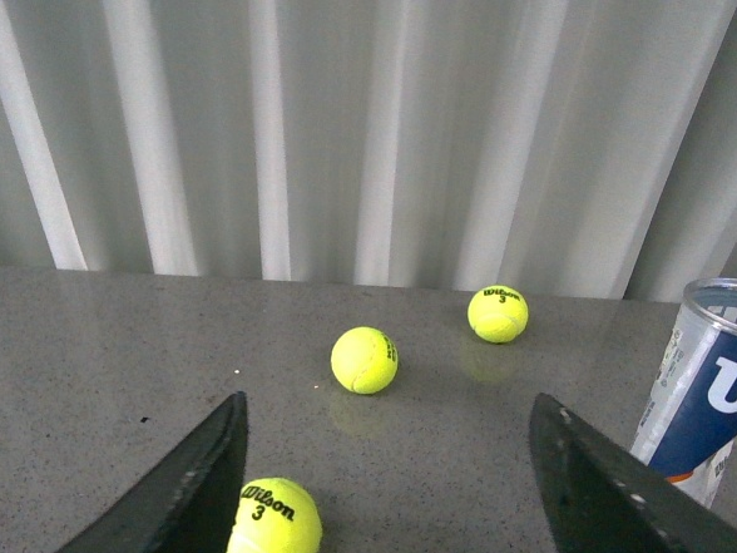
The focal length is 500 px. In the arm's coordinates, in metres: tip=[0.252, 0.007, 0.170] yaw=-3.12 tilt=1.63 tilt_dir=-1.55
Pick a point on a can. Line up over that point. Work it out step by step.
Can: pixel (697, 396)
Going straight down, the gripper lands: below the picture
Gap right in the picture ≈ 0.198 m
Gap up in the picture ≈ 0.150 m
Picture right, in the arm's axes = (cos(yaw), sin(yaw)) = (cos(-3.12), sin(-3.12)) = (-1.000, -0.022)
Picture up, in the arm's axes = (-sin(yaw), cos(yaw)) = (0.022, -1.000)
Move = gap right × picture right + gap up × picture up = 0.198 × (-1.000, -0.022) + 0.150 × (0.022, -1.000) = (-0.195, -0.154) m
Target = tip + move = (0.252, 0.007) + (-0.195, -0.154) = (0.057, -0.147) m
Length of the move = √((-0.195)² + (-0.154)²) = 0.248 m
Lined up already (within 0.02 m)? 0.248 ≥ 0.02, so no
